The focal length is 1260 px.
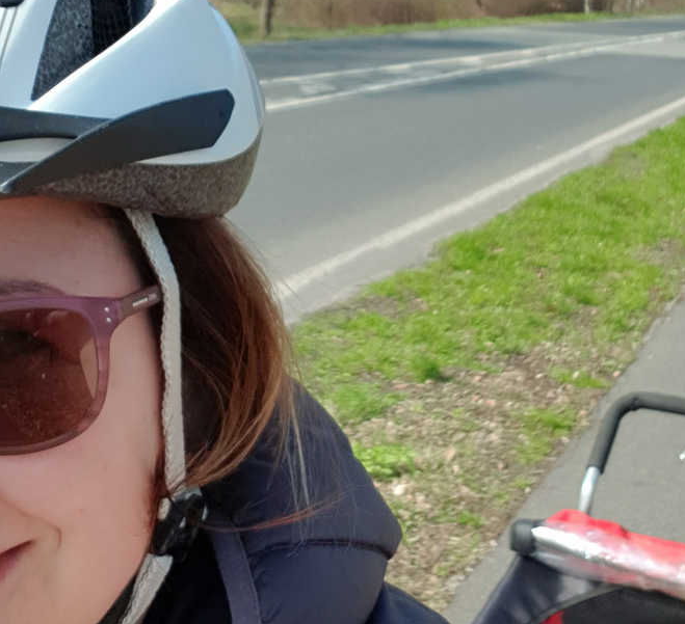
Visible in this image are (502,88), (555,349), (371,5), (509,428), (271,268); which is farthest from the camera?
(371,5)

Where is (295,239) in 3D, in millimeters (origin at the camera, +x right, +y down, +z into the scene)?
(-298, -465, 8165)

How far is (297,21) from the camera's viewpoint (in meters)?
37.3

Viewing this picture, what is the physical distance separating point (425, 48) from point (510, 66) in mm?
3541

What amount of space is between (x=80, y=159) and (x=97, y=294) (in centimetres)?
14

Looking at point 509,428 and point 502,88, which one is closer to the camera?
point 509,428

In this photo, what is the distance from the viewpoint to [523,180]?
35.3 ft

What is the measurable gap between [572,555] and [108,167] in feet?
5.21

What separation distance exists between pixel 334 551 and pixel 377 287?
5.69 metres

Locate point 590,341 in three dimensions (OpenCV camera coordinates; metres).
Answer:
(1.26, 0.15, 6.36)

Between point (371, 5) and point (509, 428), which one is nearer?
point (509, 428)

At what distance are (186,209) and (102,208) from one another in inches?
3.6

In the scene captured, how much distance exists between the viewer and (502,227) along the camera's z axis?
8548 mm

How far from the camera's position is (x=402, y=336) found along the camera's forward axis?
603cm

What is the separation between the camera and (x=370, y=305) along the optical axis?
664cm

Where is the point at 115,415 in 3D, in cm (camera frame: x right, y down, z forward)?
(-21, 10, 118)

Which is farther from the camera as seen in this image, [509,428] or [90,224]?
[509,428]

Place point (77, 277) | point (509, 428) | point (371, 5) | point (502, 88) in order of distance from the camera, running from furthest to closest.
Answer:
point (371, 5) → point (502, 88) → point (509, 428) → point (77, 277)

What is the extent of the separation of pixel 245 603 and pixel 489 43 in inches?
1030

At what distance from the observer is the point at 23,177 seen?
104 cm

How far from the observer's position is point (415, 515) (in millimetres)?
4178

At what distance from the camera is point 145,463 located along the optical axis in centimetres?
121

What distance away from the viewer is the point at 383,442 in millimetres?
4796
